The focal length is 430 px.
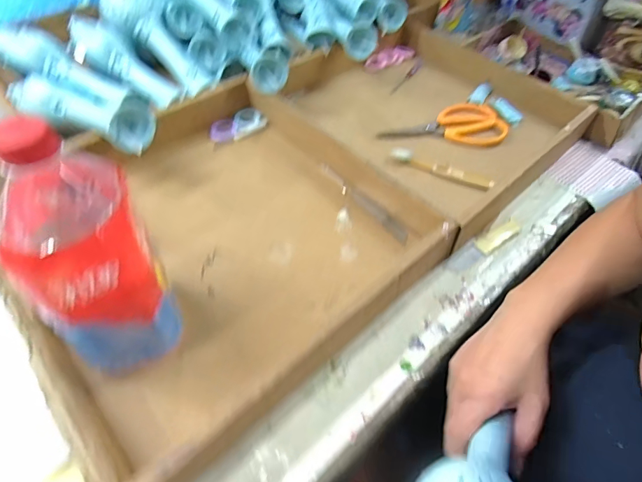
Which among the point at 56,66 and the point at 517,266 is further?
the point at 56,66

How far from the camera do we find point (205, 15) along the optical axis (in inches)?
24.39

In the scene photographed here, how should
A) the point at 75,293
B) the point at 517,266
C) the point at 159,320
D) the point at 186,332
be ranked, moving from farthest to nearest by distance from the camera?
the point at 517,266 > the point at 186,332 > the point at 159,320 > the point at 75,293

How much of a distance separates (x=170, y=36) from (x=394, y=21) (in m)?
0.362

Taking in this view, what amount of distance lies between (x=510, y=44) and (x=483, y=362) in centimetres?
61.1

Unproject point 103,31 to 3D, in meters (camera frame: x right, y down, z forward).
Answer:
(-0.304, -0.296, 0.614)

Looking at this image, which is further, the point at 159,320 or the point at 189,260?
the point at 189,260

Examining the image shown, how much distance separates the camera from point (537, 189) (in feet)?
1.758

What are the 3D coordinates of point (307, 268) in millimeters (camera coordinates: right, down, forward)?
(-12, 27, 459)

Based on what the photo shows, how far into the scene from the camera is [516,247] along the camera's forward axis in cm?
47.7

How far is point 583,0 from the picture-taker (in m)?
0.648

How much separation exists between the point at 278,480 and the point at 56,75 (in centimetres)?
56.5

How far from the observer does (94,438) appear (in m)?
0.322

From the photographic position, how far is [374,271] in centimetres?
45.0

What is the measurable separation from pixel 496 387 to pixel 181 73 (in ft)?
1.839

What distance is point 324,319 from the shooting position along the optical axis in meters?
0.414

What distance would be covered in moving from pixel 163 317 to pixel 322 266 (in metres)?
0.164

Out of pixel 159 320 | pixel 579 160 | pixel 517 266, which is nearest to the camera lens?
pixel 159 320

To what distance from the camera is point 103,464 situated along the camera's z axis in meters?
0.308

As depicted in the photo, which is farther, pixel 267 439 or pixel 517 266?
pixel 517 266

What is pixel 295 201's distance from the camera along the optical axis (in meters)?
0.527

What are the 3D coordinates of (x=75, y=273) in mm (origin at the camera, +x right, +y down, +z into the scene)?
(-152, 19, 289)

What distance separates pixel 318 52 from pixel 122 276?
0.496m
